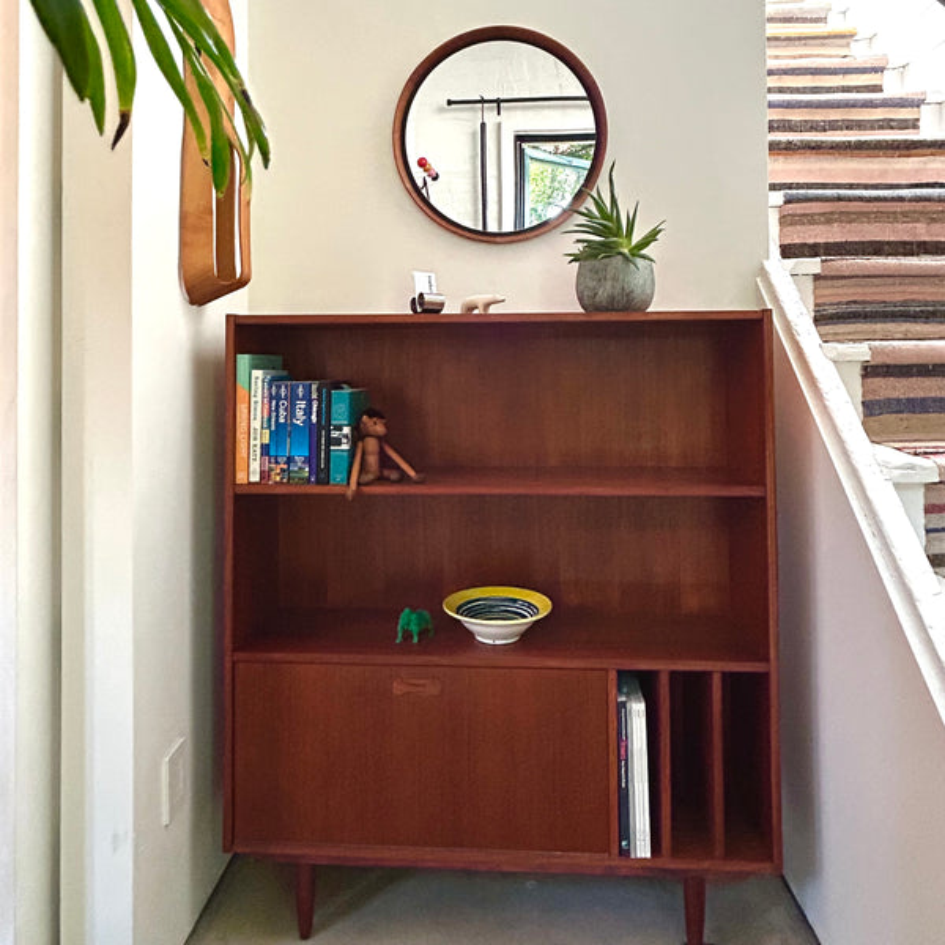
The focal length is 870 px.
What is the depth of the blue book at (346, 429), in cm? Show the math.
Edge pixels: (346, 385), (345, 486)
Real size ≈ 20.4 cm
Apparent size = √((346 − 345)² + (486 − 385)²) = 101 px
Depth = focal length × real size / apparent size = 870 × 20.4 / 101 = 175.7 cm
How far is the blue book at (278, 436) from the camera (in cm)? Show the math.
Edge pixels: (280, 377), (278, 483)
Real size ≈ 21.4 cm
Apparent size = √((280 − 278)² + (483 − 377)²) = 106 px
Depth = focal length × real size / apparent size = 870 × 21.4 / 106 = 175.6 cm
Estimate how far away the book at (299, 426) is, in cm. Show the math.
Edge pixels: (301, 381), (299, 483)
Real size ≈ 20.6 cm
Apparent size = √((301 − 299)² + (483 − 381)²) = 102 px
Depth = focal length × real size / apparent size = 870 × 20.6 / 102 = 175.7 cm
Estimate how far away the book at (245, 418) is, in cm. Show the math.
Edge pixels: (249, 353), (247, 483)
Real size ≈ 26.1 cm
Apparent size = √((249 − 247)² + (483 − 353)²) = 130 px
Depth = focal length × real size / apparent size = 870 × 26.1 / 130 = 174.7 cm
